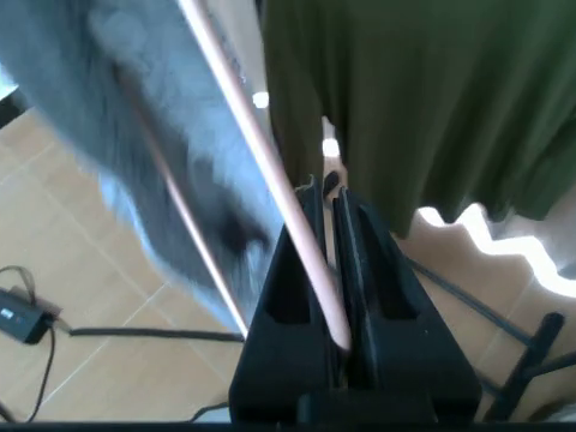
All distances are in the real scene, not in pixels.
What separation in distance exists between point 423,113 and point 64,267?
3.891 ft

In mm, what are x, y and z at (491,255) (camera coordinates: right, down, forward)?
(544, 104, 1031)

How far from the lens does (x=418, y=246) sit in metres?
1.075

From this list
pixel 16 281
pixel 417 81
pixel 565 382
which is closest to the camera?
pixel 417 81

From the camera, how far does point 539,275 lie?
3.237ft

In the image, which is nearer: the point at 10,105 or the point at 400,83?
the point at 400,83

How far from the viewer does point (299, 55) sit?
408 mm

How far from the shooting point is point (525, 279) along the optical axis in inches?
38.97

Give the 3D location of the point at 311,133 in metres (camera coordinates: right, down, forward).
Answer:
(0.030, -0.106, 0.507)

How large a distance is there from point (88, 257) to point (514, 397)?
1.236 meters

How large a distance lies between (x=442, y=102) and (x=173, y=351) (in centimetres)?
92.3

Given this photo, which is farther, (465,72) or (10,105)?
(10,105)

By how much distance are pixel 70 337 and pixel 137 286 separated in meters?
0.228

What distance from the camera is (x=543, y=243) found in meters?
0.946

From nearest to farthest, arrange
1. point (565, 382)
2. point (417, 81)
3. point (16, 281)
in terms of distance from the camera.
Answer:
point (417, 81)
point (565, 382)
point (16, 281)

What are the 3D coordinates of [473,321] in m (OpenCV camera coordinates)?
(0.468, 0.265, 0.974)

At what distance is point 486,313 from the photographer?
3.189ft

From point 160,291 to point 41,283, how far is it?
0.397 m

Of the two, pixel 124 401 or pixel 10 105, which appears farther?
pixel 10 105

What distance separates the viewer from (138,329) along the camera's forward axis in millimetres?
1116

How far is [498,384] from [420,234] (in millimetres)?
412

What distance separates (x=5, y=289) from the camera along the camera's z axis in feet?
4.061

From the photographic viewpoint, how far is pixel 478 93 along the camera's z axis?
1.640 ft
